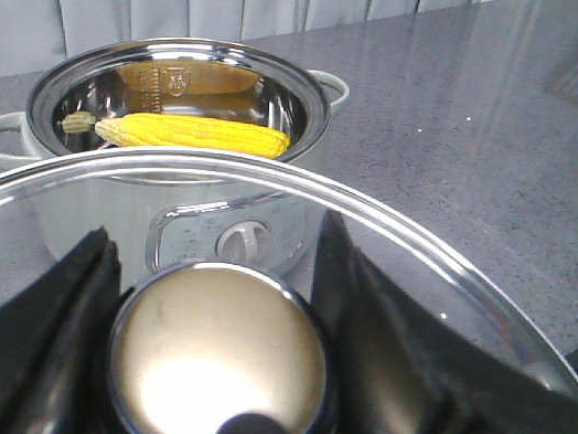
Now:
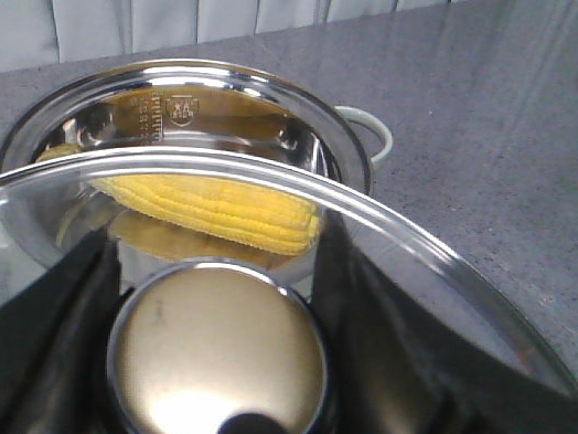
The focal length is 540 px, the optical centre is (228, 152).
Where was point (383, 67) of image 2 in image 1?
[354, 64]
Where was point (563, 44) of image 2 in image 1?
[517, 43]
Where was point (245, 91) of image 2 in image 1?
[225, 61]
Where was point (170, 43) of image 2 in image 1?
hidden
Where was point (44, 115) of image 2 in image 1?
[63, 76]
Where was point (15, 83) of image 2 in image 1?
[30, 82]
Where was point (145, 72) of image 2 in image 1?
[143, 48]
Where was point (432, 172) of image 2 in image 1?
[396, 141]
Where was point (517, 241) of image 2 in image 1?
[467, 189]
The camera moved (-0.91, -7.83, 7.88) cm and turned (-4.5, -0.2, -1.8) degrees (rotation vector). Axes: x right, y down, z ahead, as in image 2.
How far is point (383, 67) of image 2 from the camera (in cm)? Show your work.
In image 1: (354, 64)
Lens distortion: small
Corrected for the turn = (354, 64) rotated by (4.5, 0.2, 1.8) degrees = (361, 24)
Parallax in y = 24 - 67 = -43 px
Pixels from centre = 24 - 152 = -128 px
Depth = (focal length × move down - pixels from centre × move ahead) / parallax = (540 × (-7.83) - (-128) × 7.88) / (-43) = (-4228.2 - (-1008.64)) / (-43) = -3219.56 / (-43) = 74.9 cm
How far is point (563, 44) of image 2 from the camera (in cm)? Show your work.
In image 1: (517, 43)
Lens distortion: small
Corrected for the turn = (517, 43) rotated by (4.5, 0.2, 1.8) degrees = (529, 7)
Parallax in y = 7 - 44 = -37 px
Pixels from centre = 7 - 152 = -145 px
Depth = (focal length × move down - pixels from centre × move ahead) / parallax = (540 × (-7.83) - (-145) × 7.88) / (-37) = (-4228.2 - (-1142.6)) / (-37) = -3085.6 / (-37) = 83.4 cm
